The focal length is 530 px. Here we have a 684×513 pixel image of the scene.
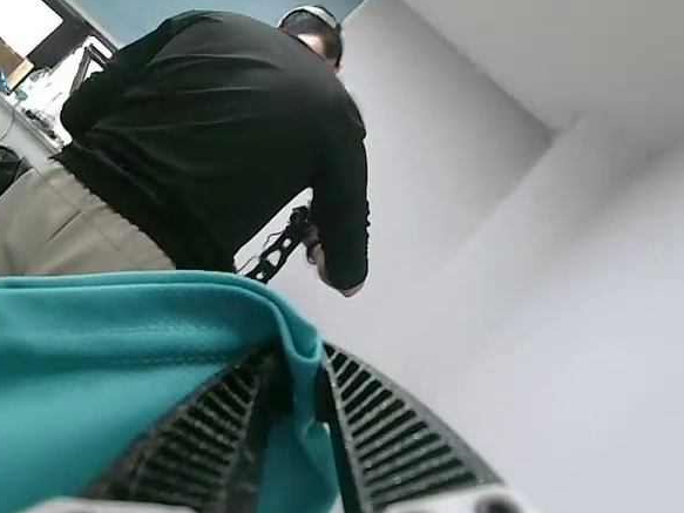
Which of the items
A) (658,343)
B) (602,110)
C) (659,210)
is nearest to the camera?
(658,343)

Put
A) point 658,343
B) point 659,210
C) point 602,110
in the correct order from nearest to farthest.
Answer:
point 658,343 < point 659,210 < point 602,110

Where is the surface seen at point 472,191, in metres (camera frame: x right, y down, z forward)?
(0.587, -0.291, 2.409)

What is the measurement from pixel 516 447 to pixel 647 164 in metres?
1.302

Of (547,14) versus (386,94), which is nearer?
(547,14)

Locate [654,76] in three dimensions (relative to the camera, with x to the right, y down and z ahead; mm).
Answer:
(1085, -625, 1865)

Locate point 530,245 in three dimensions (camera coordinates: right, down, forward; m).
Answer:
(0.725, -0.041, 2.058)

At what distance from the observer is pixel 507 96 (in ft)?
8.267

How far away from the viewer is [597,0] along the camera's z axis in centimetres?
180.4

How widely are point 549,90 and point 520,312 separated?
1.018m

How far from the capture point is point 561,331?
1.602m

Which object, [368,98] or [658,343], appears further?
[368,98]

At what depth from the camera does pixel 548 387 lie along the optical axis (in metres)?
1.447

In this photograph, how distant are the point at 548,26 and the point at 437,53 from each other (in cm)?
62.1

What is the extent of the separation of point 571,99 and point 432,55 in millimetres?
686

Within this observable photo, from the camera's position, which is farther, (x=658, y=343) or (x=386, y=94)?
(x=386, y=94)

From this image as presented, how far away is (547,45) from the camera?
211.0 cm

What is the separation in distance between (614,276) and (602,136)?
82.6 cm

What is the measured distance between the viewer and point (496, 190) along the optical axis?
7.923 feet

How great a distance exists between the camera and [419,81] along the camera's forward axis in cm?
251.7

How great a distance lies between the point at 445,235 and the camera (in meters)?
2.358

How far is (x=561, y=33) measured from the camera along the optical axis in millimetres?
2019

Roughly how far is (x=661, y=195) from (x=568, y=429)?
963 millimetres
